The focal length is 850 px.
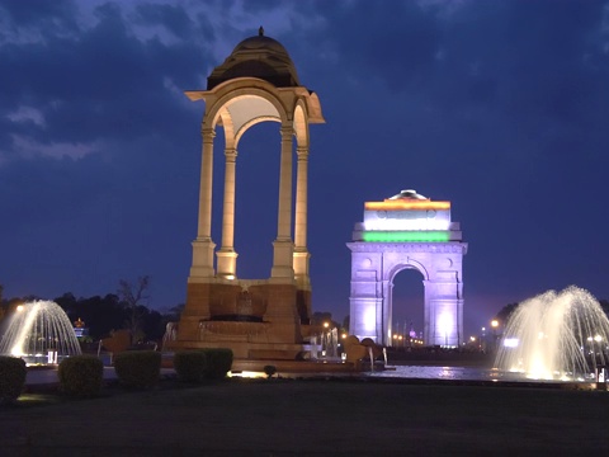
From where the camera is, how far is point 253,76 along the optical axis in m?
33.2

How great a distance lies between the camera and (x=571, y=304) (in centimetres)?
3333

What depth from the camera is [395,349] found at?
56252 mm

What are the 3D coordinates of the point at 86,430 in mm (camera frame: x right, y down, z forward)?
(-2709, 2520, 10464)

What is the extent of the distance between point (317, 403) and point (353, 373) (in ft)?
37.0

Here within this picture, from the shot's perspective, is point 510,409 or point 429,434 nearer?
point 429,434

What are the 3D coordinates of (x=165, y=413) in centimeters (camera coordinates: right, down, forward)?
(-213, 283, 1293)

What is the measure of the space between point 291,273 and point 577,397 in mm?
14931

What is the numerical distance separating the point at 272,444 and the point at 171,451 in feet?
4.18

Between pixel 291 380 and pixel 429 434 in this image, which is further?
pixel 291 380

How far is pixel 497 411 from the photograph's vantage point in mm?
14802

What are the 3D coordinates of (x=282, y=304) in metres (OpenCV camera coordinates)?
(-0.82, 2.79, 31.27)

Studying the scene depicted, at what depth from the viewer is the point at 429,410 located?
14.5 meters

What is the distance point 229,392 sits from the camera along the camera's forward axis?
17.3m

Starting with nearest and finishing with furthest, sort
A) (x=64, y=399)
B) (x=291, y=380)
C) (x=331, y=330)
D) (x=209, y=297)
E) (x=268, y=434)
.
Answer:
(x=268, y=434) → (x=64, y=399) → (x=291, y=380) → (x=209, y=297) → (x=331, y=330)

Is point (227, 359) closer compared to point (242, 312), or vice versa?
point (227, 359)

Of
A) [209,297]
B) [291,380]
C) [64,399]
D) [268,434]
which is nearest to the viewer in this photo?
[268,434]

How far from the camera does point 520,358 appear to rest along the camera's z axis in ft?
127

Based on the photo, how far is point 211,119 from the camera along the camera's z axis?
33513 millimetres

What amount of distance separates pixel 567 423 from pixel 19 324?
40685 mm

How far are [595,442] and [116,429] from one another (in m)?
6.11

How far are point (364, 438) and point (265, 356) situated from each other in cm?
1922

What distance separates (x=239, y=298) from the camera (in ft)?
107
